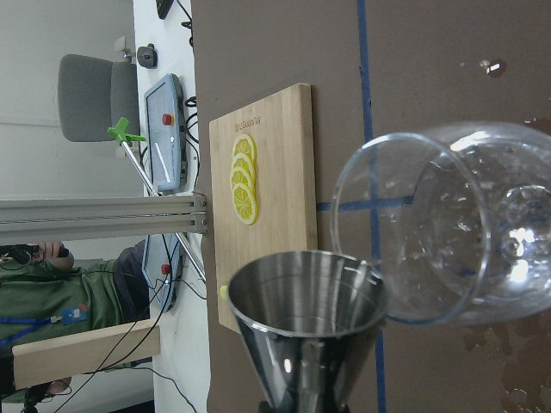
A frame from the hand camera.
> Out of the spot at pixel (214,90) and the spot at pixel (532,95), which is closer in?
the spot at pixel (532,95)
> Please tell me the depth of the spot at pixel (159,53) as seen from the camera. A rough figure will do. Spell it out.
forty-five inches
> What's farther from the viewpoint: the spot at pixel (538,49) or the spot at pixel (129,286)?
the spot at pixel (129,286)
